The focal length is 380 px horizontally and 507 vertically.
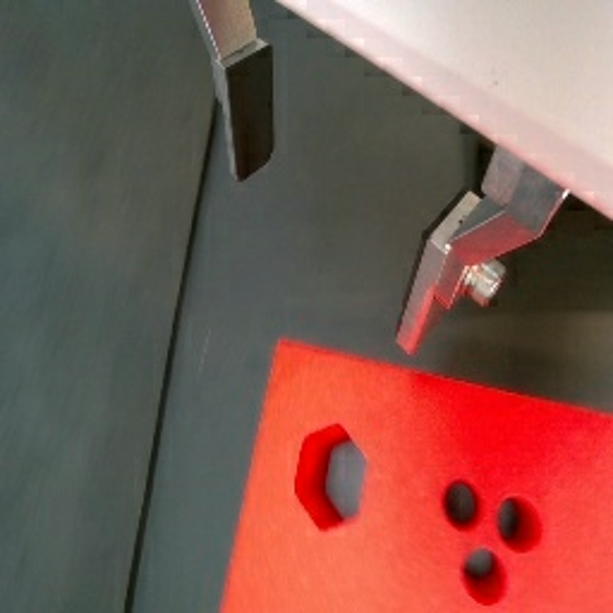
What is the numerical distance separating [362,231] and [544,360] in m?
0.121

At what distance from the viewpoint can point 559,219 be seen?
0.207 metres

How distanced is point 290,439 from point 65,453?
0.515 feet

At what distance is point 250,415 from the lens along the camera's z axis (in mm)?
252

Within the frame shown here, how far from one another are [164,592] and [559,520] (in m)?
0.226

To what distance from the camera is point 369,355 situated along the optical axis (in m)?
0.234

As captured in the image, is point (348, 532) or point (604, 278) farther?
point (604, 278)

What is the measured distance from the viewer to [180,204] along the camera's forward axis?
30.4 cm

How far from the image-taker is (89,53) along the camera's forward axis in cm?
28.5

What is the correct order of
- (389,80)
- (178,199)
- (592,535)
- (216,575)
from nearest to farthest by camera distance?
(592,535)
(216,575)
(389,80)
(178,199)

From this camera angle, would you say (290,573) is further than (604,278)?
No

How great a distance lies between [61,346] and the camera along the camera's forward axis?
247 millimetres

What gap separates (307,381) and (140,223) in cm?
17.5

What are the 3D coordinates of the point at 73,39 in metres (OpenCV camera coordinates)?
(-0.171, -0.153, 0.280)

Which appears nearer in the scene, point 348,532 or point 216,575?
point 348,532

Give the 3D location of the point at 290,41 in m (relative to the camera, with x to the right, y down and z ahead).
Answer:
(-0.007, -0.176, 0.327)

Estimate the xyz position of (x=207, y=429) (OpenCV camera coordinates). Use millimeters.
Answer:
(-64, 63, 261)

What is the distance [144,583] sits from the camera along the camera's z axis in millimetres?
248

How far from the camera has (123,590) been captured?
243mm

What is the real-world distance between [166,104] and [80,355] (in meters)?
0.167

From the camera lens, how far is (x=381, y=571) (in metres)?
0.157

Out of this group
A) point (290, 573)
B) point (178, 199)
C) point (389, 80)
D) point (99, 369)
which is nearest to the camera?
point (290, 573)

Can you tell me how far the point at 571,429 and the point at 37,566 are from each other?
0.944 feet
